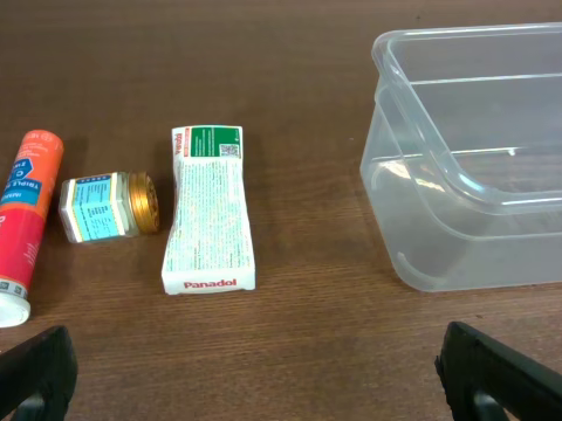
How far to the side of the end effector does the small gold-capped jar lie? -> Left: 8.8 cm
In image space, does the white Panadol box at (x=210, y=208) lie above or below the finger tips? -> Above
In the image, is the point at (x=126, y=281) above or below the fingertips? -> Above
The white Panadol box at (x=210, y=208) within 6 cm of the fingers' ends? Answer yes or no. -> No
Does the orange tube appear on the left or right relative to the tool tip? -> Left
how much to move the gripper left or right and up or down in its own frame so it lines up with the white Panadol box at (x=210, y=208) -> Left: 3.1 cm, down: 2.7 cm
